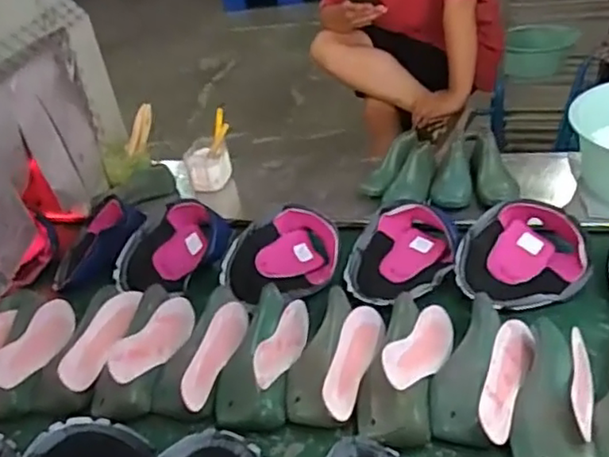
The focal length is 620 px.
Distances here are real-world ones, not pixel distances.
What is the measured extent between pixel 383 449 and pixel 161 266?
20.84 inches

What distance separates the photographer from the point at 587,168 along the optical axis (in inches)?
43.94

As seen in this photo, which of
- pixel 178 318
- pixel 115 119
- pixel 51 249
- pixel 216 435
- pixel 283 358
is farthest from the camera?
pixel 115 119

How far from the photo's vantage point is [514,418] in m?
0.725

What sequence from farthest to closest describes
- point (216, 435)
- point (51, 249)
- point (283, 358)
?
point (51, 249) → point (283, 358) → point (216, 435)

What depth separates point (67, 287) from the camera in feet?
3.515

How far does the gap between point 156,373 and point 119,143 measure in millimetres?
698

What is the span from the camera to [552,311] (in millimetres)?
910

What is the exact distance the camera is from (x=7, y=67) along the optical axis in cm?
106.6

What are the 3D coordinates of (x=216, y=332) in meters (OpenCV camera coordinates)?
(-0.126, 0.150, 0.865)

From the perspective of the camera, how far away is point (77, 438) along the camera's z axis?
2.539ft

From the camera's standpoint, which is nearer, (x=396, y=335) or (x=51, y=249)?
(x=396, y=335)

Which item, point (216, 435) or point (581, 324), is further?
point (581, 324)

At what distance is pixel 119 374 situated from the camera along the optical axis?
80.3 cm

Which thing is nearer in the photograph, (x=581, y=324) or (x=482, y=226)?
(x=581, y=324)

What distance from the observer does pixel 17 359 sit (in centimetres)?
85.5

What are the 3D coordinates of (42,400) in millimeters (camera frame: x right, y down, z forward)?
(-373, 245, 851)

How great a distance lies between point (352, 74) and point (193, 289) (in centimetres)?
115.4

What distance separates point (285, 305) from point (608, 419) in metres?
0.429

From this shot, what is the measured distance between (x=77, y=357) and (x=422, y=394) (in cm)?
48.2

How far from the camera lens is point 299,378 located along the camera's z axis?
0.830 m

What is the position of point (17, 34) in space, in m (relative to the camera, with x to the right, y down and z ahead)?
(-0.510, -0.343, 1.100)

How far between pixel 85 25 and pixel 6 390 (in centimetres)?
81.3
